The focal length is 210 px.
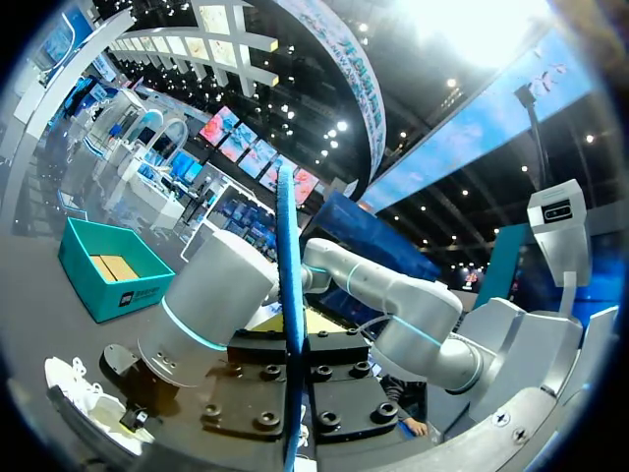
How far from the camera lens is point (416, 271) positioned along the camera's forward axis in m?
2.399

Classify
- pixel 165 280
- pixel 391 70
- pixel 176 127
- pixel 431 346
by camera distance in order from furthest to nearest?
pixel 176 127 > pixel 391 70 > pixel 165 280 > pixel 431 346

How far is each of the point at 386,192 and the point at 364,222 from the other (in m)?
3.733

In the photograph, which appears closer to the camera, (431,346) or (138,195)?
(431,346)

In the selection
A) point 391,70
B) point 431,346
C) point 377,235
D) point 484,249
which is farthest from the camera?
point 484,249

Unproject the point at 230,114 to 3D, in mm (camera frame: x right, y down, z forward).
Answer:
(-2751, -4313, 6186)

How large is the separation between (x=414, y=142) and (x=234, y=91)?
5.882 m

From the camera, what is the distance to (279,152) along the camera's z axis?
670.5cm

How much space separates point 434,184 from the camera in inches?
185.74

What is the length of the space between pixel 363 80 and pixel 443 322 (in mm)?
4301

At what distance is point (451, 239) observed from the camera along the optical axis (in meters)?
5.862

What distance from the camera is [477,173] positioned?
345.8 cm

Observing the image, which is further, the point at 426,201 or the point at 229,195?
the point at 229,195

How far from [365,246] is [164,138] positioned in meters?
5.681

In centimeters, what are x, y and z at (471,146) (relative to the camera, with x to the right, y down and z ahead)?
(305.8, -166.4, 271.4)

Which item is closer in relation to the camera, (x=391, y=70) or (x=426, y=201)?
(x=391, y=70)

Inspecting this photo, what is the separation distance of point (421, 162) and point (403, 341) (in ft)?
15.573

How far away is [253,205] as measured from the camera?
255.52 inches

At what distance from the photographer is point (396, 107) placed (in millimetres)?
3751

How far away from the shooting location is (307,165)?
6.878 meters

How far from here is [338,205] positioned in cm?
233.1

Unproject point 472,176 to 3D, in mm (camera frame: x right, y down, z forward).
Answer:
(3895, -1387, 3631)

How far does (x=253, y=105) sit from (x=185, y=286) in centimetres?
750.8
